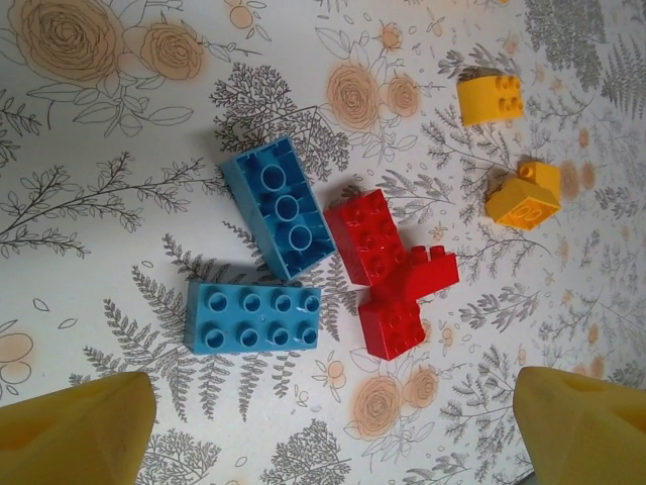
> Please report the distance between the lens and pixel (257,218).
18.8 centimetres.
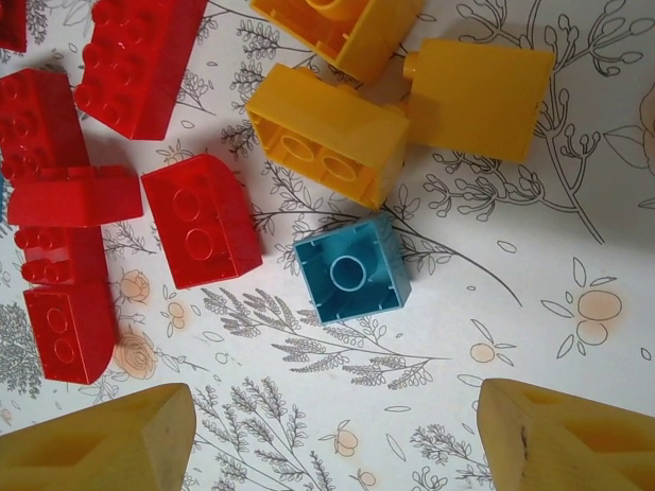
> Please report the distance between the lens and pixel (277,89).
12.8 centimetres.
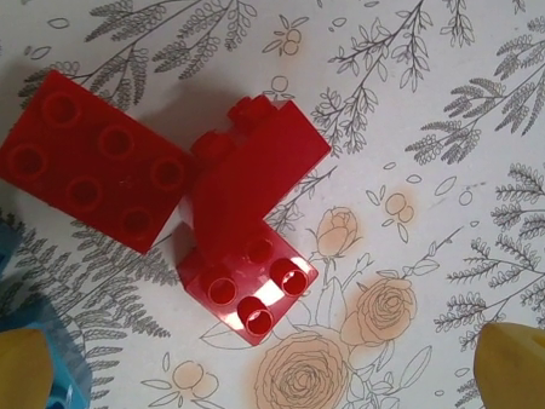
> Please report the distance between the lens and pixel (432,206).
18.7 centimetres.
